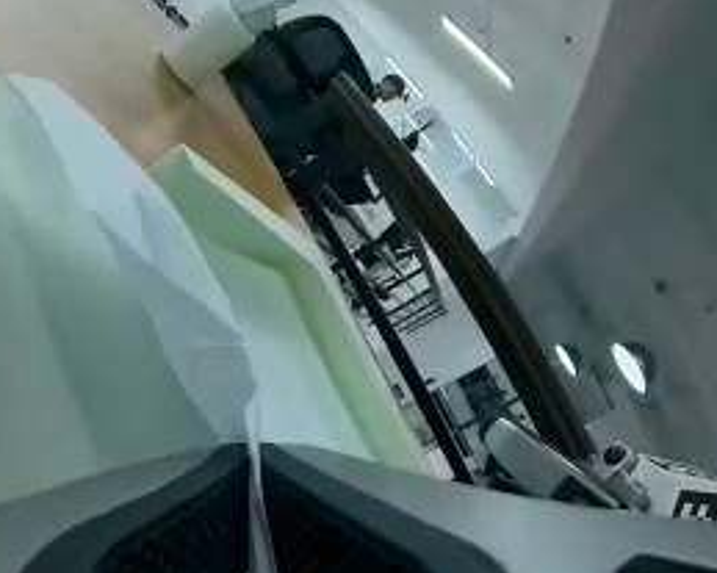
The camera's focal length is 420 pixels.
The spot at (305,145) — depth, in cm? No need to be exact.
101 centimetres
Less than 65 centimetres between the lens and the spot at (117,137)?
yes
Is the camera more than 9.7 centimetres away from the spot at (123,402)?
yes
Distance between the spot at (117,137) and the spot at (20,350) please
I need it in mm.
239 millimetres
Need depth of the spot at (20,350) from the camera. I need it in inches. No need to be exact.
4 inches
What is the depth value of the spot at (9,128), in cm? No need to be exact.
13 centimetres
